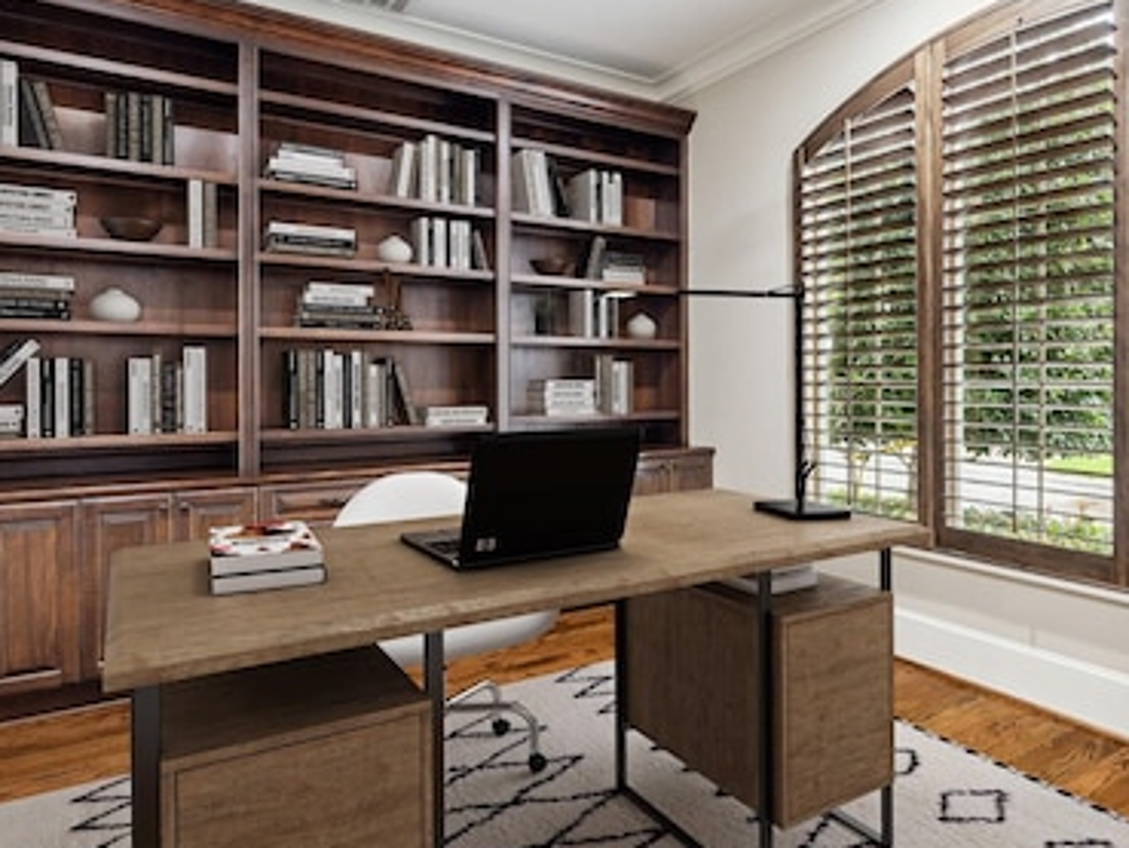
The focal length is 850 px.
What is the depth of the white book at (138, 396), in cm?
309.0
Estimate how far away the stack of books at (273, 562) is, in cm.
144.9
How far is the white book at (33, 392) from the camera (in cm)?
290.8
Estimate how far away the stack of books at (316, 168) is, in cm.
340.6
